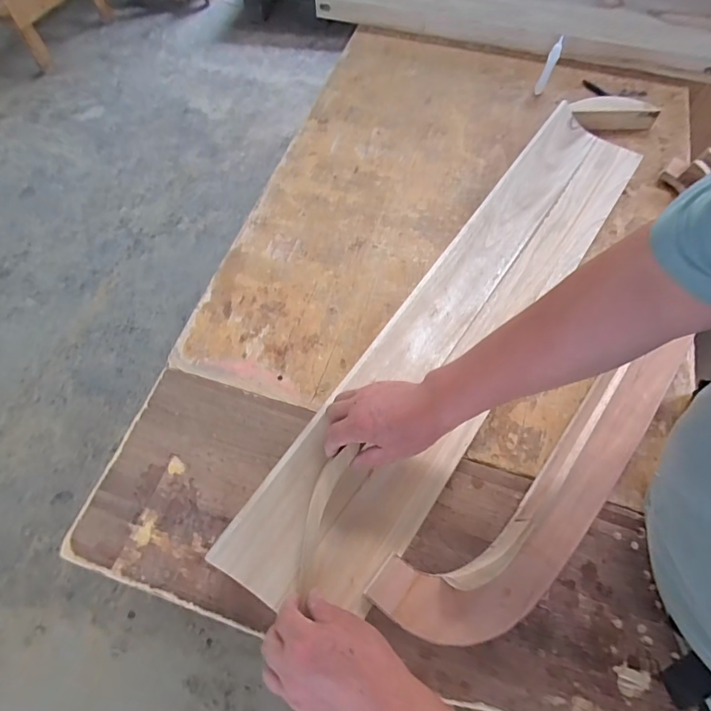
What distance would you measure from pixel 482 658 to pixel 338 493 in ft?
0.78

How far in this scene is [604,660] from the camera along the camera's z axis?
483mm

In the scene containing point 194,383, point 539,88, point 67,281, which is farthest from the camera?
point 67,281

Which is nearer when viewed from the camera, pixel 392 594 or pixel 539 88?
pixel 392 594

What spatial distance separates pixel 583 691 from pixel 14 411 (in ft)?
5.54

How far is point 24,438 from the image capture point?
1.39m

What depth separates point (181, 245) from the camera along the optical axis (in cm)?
182.2

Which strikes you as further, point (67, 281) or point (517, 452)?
point (67, 281)

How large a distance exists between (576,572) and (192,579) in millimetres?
459

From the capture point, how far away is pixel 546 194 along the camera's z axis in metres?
0.74

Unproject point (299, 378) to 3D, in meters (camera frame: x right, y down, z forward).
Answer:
(-0.082, 0.033, 0.642)

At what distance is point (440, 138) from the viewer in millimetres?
898

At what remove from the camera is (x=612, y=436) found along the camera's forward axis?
22.25 inches

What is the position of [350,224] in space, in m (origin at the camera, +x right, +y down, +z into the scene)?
(-0.009, -0.234, 0.783)

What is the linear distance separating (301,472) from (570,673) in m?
0.37

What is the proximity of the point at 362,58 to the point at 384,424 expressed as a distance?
3.231 ft

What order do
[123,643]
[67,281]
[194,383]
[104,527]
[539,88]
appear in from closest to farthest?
1. [104,527]
2. [194,383]
3. [539,88]
4. [123,643]
5. [67,281]

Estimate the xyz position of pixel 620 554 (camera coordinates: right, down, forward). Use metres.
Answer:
(0.323, 0.243, 0.533)

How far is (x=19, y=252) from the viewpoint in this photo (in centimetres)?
183.6

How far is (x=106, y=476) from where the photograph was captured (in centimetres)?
58.2

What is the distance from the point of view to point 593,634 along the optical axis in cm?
49.5

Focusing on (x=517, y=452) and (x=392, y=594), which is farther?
(x=517, y=452)

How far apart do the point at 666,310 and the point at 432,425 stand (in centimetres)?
21.6
